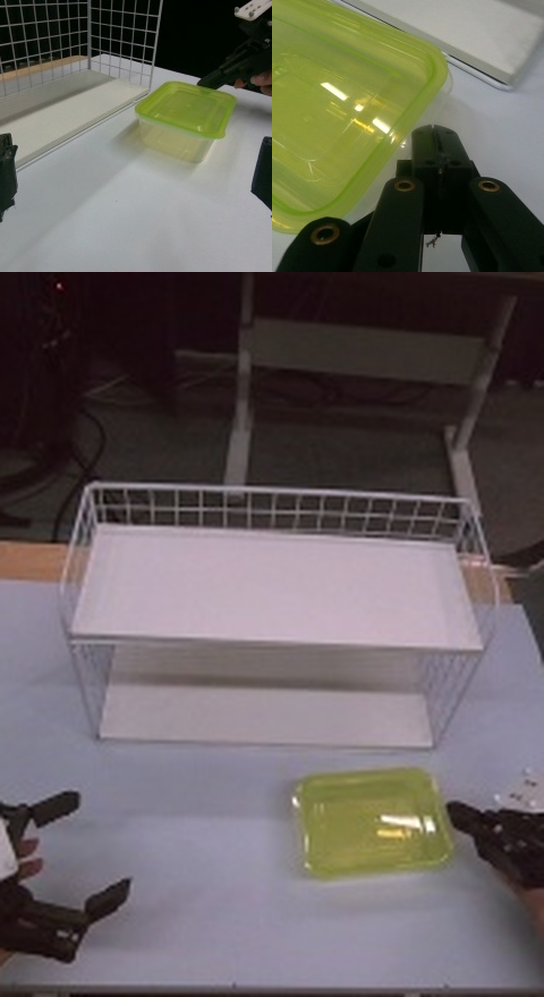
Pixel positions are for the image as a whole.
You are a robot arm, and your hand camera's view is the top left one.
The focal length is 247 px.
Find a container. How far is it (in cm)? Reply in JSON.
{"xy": [185, 107], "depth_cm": 35.8}
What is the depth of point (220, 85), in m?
0.396
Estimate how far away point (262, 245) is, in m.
0.214
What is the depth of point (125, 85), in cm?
47.4
